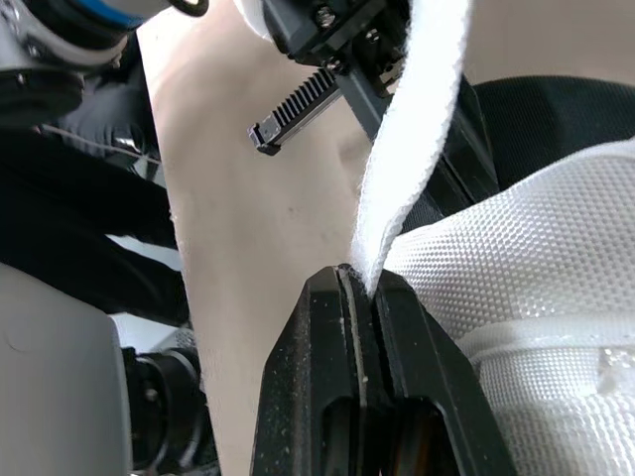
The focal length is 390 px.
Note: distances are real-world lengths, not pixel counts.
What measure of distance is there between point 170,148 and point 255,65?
0.294 feet

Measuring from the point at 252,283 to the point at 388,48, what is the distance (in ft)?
0.435

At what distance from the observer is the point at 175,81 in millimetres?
299

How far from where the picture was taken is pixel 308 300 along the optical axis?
0.232ft

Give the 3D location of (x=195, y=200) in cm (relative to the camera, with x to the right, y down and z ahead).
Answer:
(-8.0, -2.5, 25.2)

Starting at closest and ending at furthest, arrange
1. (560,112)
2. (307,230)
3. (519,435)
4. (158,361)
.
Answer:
(519,435)
(560,112)
(307,230)
(158,361)

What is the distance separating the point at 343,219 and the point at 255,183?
0.216 feet

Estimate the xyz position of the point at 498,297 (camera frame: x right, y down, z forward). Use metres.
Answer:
(0.039, 0.013, 0.084)

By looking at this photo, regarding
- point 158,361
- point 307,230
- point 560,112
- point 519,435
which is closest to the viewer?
point 519,435

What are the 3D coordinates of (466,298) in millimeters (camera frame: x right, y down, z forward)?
(34, 14, 88)

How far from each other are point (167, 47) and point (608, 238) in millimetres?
341

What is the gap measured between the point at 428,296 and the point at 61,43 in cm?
20.9

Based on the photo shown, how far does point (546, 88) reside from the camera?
129 millimetres

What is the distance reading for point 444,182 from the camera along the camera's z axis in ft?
0.362

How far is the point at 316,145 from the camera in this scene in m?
0.203

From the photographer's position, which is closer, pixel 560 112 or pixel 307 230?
pixel 560 112

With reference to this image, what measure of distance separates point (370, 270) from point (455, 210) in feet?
0.130

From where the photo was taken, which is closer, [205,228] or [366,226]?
[366,226]

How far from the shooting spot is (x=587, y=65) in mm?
135

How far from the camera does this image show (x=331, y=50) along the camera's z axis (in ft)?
0.391

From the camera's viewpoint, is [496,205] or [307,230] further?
[307,230]

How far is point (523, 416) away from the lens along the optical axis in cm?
7.4

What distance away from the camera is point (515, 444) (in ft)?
0.236
